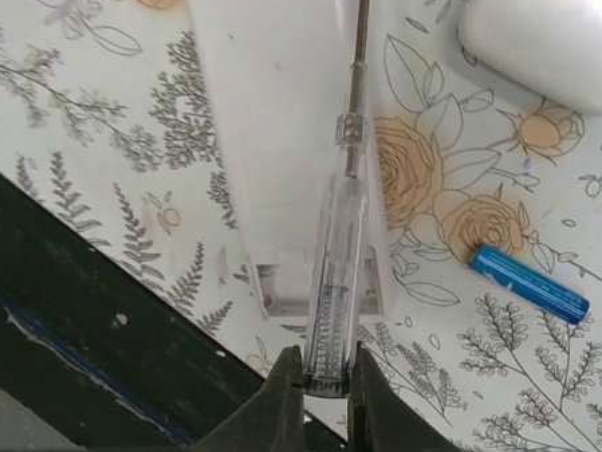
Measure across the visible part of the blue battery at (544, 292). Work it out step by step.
Physical span ≈ 4.3 cm
Endpoints: (475, 254), (587, 316)
Span in the image = √((587 − 475)² + (316 − 254)²) = 128 px
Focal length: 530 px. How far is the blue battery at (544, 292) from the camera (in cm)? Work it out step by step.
Distance from the camera = focal length × physical span ÷ span in the image = 530 × 4.3 ÷ 128 = 17.8 cm
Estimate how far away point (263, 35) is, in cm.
16.1
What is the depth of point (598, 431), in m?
0.206
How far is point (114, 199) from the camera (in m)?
0.222
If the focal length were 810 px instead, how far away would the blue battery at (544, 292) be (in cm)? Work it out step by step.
Distance from the camera = focal length × physical span ÷ span in the image = 810 × 4.3 ÷ 128 = 27.2 cm
